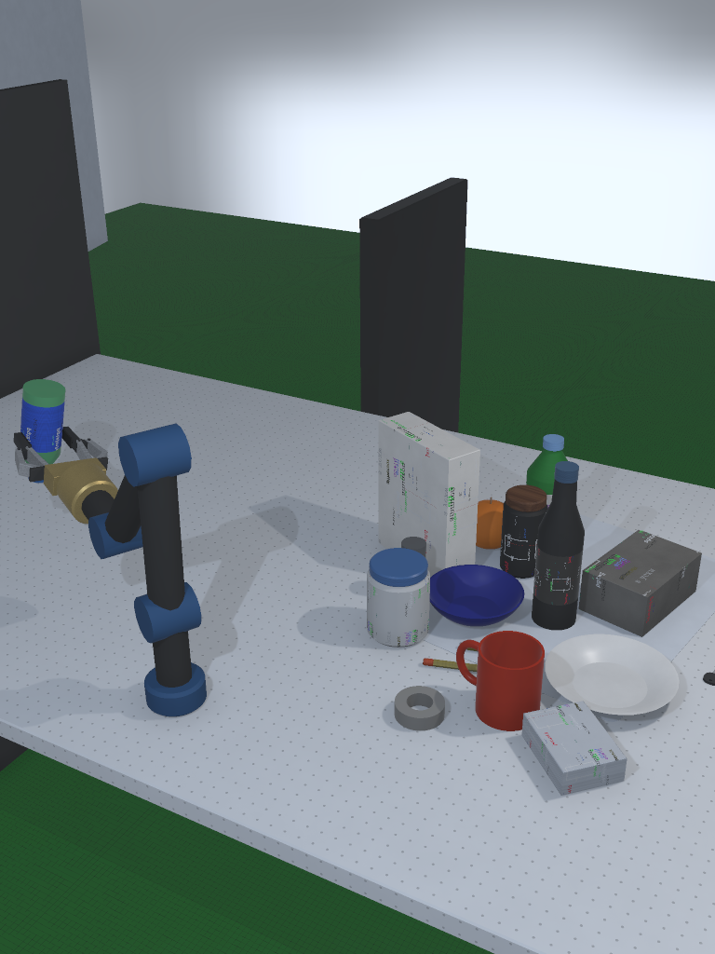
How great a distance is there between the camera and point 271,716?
4.305 ft

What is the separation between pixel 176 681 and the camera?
1.305 m

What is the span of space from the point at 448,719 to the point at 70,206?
1442 millimetres

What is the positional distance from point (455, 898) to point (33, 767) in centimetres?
162.2

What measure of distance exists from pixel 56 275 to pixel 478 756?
57.32 inches

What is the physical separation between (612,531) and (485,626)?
0.337 metres

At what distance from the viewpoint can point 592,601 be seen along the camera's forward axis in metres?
1.486

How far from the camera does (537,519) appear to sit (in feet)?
5.027

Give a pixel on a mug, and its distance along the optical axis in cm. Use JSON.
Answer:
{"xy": [504, 685], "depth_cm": 125.7}

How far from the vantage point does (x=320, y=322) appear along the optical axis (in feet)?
16.754

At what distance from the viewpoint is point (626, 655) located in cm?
139.6

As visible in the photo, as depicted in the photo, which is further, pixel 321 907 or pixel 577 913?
pixel 321 907

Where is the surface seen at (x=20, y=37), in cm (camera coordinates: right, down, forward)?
(-165.0, -215.2, 535.4)

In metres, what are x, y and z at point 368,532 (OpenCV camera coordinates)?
(0.017, 0.086, 1.703)

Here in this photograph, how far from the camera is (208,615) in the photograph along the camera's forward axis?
150.4 centimetres

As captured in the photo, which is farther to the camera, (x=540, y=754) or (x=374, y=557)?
(x=374, y=557)

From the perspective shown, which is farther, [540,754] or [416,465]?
[416,465]

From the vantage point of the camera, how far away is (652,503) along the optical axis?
178.0 cm
